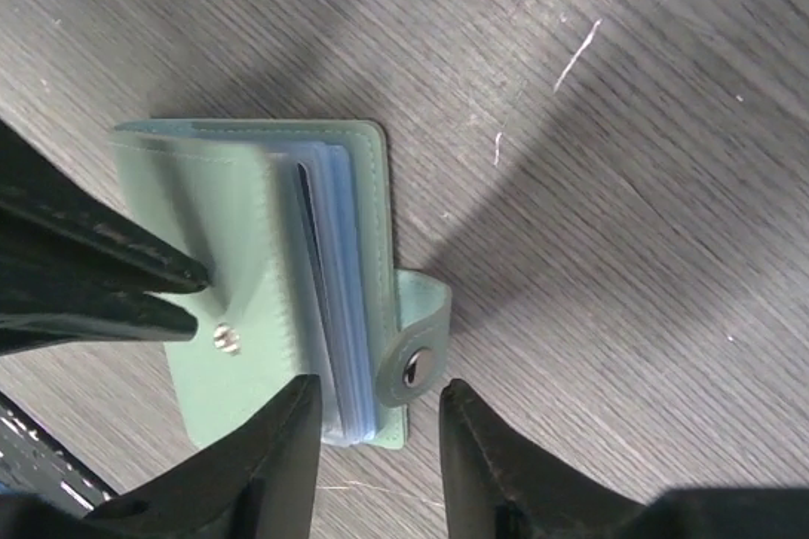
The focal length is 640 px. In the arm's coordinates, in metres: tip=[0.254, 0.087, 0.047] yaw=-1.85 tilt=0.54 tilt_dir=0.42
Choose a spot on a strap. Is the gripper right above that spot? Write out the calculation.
Strap: at (416, 364)
Going straight down, the gripper lands at: (400, 356)
Gap right in the picture ≈ 0.002 m
Gap up in the picture ≈ -0.005 m
Picture right, in the arm's axes = (cos(yaw), sin(yaw)) = (cos(-1.85), sin(-1.85)) = (-0.276, -0.961)
Picture up, in the arm's axes = (-sin(yaw), cos(yaw)) = (0.961, -0.276)
Move = gap right × picture right + gap up × picture up = 0.002 × (-0.276, -0.961) + (-0.005) × (0.961, -0.276) = (-0.005, -0.001) m
Goal = tip + move = (0.254, 0.087) + (-0.005, -0.001) = (0.249, 0.086) m
Length of the move = √((-0.005)² + (-0.001)²) = 0.005 m
Lined up (within 0.02 m)? 0.005 < 0.02, so yes
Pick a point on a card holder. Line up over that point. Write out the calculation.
Card holder: at (242, 216)
Going straight down, the gripper lands at: (400, 356)
Gap right in the picture ≈ -0.032 m
Gap up in the picture ≈ 0.039 m
Picture right, in the arm's axes = (cos(yaw), sin(yaw)) = (cos(-1.85), sin(-1.85)) = (-0.276, -0.961)
Picture up, in the arm's axes = (-sin(yaw), cos(yaw)) = (0.961, -0.276)
Move = gap right × picture right + gap up × picture up = -0.032 × (-0.276, -0.961) + 0.039 × (0.961, -0.276) = (0.046, 0.020) m
Goal = tip + move = (0.254, 0.087) + (0.046, 0.020) = (0.300, 0.107) m
Length of the move = √(0.046² + 0.020²) = 0.050 m
Lined up already (within 0.02 m)? 0.050 ≥ 0.02, so no
